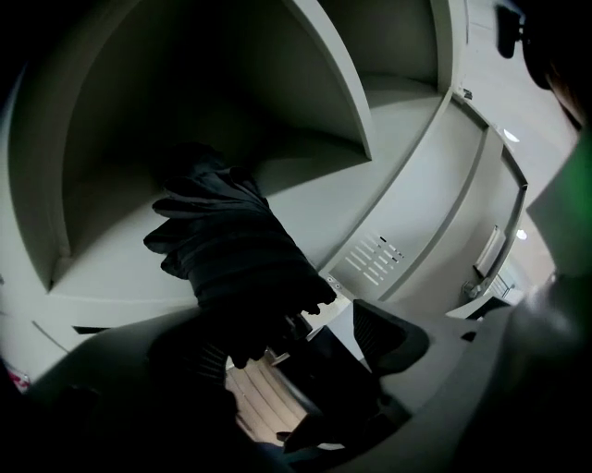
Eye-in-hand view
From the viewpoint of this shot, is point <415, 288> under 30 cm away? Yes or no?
yes

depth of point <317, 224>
roughly 23.2 cm

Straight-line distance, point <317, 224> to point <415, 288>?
roughly 18.4 cm

